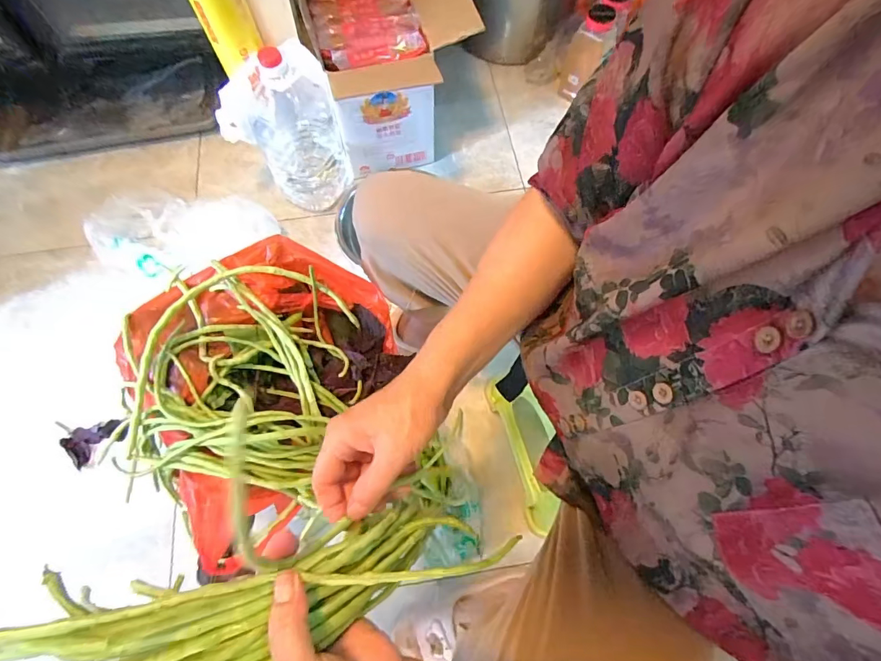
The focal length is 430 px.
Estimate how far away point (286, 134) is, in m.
0.830
